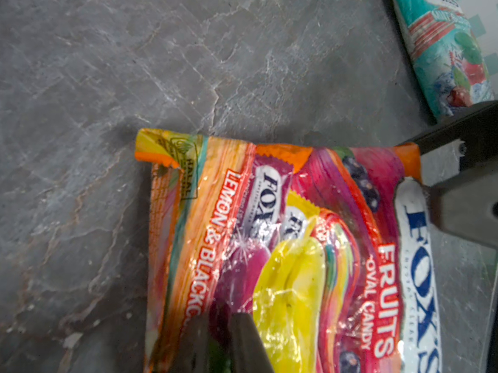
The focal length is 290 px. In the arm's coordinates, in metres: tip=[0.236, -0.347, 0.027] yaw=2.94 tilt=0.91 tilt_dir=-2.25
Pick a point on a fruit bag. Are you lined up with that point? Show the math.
Fruit bag: pixel (291, 236)
Going straight down, the gripper lands at: (214, 332)
Offset right in the image ≈ 0.022 m
Offset up in the image ≈ 0.029 m
Image right, in the arm's axes = (cos(yaw), sin(yaw)) = (cos(2.94), sin(2.94)) = (-0.980, 0.200)
Image up, in the arm's axes = (-sin(yaw), cos(yaw)) = (-0.200, -0.980)
Move = offset right · image right + offset up · image up = 0.022 · (-0.980, 0.200) + 0.029 · (-0.200, -0.980) = (-0.027, -0.024) m
Goal = tip + move = (0.236, -0.347) + (-0.027, -0.024) = (0.209, -0.371) m
Length of the move = √((-0.027)² + (-0.024)²) = 0.036 m
Lined up (within 0.02 m)? 0.036 ≥ 0.02, so no
